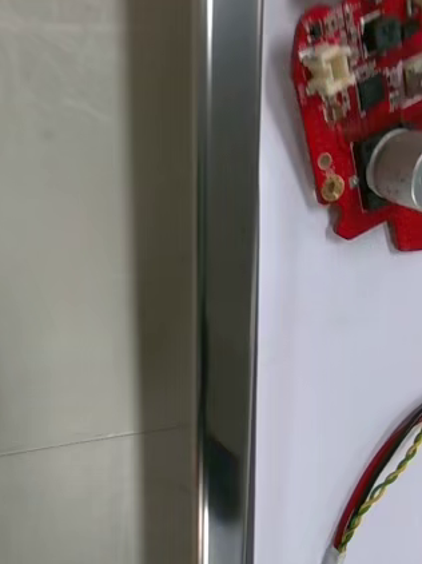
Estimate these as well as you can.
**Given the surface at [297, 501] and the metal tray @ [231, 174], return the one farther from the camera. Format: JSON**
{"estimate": "surface at [297, 501]"}

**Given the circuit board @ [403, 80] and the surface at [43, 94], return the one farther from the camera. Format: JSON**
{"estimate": "circuit board @ [403, 80]"}

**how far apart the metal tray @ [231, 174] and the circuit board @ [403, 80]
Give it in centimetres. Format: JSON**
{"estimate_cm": 5.0}

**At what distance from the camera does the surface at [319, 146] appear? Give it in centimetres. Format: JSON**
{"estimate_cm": 13.0}

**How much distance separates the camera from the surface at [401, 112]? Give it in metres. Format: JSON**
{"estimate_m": 0.135}

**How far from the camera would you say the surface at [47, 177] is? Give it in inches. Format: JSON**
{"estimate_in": 4.4}

